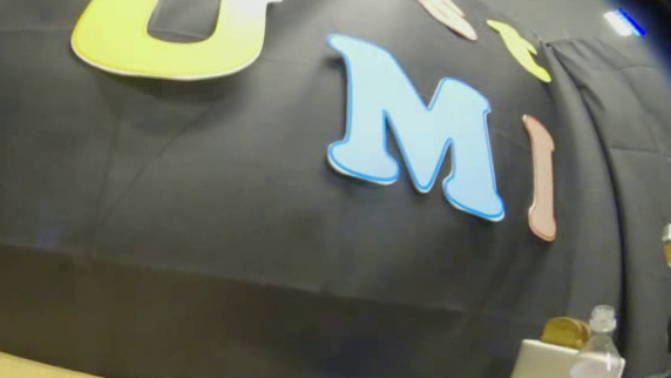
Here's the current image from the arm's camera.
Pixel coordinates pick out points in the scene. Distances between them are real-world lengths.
point-to-point distance point (336,251)–point (113,36) = 19.8 inches
point (419,142) vs point (258,90) farther = point (419,142)
point (318,94) distance from point (419,142) = 7.5 inches
point (113,36) distance from lens = 18.9 inches
point (299,45) depth value = 24.2 inches
point (336,251) depth value = 21.0 inches
